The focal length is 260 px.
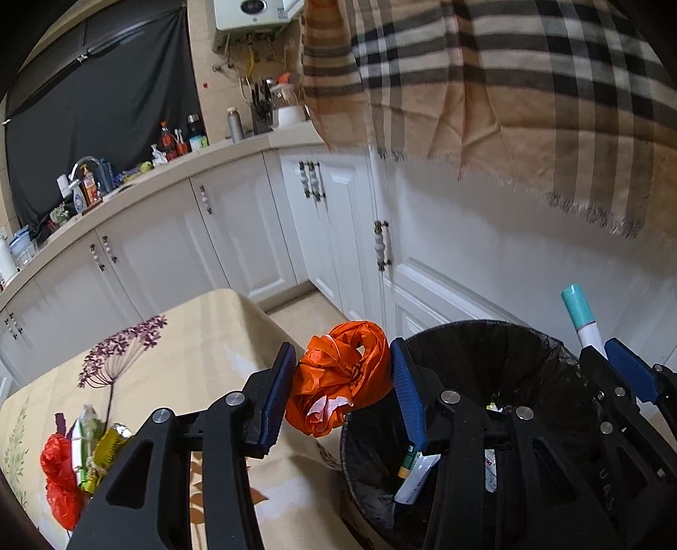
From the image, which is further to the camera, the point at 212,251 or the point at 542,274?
the point at 212,251

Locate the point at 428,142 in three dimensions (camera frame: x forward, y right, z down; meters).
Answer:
(0.266, 0.104, -0.170)

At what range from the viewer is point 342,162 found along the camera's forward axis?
0.570m

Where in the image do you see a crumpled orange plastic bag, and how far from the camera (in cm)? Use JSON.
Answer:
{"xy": [343, 377], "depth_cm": 10.3}

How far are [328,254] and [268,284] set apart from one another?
1.384ft

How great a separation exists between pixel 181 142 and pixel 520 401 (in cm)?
174.4

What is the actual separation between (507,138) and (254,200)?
3.082 ft

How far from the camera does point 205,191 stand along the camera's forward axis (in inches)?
32.74

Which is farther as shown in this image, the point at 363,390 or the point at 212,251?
the point at 212,251

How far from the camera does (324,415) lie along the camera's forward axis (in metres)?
0.093

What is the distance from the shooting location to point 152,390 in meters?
0.179

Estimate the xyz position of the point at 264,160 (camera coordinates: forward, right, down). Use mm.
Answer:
(894, -302, -477)

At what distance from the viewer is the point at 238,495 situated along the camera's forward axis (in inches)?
1.52

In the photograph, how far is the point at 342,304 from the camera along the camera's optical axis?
1000mm

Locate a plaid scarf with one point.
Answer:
(508, 85)

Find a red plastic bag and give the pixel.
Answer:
(57, 466)

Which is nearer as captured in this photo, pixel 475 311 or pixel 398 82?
pixel 398 82

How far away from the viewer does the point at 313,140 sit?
0.580m

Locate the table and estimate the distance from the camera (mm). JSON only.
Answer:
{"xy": [191, 339], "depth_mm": 231}

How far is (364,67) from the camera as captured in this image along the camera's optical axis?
285 millimetres

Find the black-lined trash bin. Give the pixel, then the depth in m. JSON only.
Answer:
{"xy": [487, 339], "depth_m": 0.289}

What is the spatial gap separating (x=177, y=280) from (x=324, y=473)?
1.024 m
